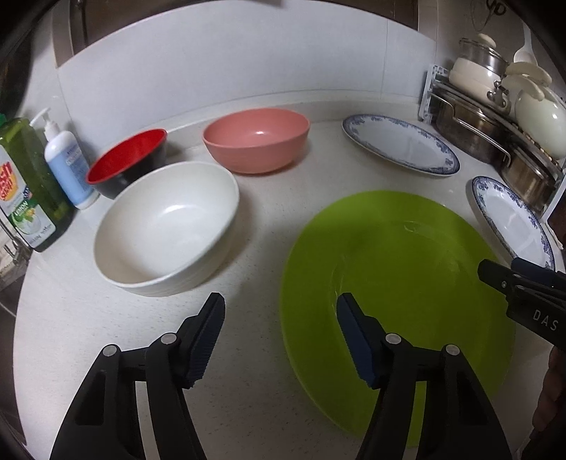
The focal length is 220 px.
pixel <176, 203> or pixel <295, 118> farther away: pixel <295, 118>
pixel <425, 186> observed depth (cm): 22.1
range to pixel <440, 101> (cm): 29.6
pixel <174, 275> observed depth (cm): 10.3
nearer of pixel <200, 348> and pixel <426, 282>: pixel <200, 348>
